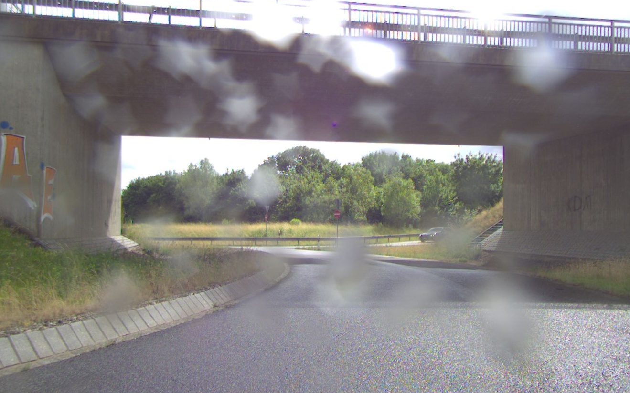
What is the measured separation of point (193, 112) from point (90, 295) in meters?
11.4

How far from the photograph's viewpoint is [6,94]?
1183 centimetres

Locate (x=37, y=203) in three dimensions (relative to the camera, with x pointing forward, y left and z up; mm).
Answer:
(11975, 7365, -172)

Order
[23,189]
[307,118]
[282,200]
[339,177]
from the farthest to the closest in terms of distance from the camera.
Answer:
[339,177] → [282,200] → [307,118] → [23,189]

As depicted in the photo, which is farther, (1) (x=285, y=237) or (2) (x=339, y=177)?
(2) (x=339, y=177)

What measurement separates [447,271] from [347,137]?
34.9ft

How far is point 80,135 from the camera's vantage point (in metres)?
16.3

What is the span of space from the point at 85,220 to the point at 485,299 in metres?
13.9

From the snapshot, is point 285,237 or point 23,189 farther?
point 285,237

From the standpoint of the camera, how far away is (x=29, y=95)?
1201 cm

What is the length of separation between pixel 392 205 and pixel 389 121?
142 ft

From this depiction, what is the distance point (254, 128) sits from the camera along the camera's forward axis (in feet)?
68.3

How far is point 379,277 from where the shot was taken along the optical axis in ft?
40.1

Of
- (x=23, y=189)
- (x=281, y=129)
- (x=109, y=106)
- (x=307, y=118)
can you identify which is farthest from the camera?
(x=281, y=129)

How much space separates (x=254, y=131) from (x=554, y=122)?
12669mm

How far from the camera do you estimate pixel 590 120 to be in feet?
65.1

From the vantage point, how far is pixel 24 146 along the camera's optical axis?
39.0 feet

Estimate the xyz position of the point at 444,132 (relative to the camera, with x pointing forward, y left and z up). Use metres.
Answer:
(22.44, -5.96, 2.83)

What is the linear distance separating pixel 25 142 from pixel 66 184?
280 centimetres

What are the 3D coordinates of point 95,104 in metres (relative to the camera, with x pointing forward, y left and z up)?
(15.65, 7.47, 3.02)

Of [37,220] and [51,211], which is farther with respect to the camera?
[51,211]

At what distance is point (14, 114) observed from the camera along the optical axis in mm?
11857

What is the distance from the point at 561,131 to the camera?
73.8 feet
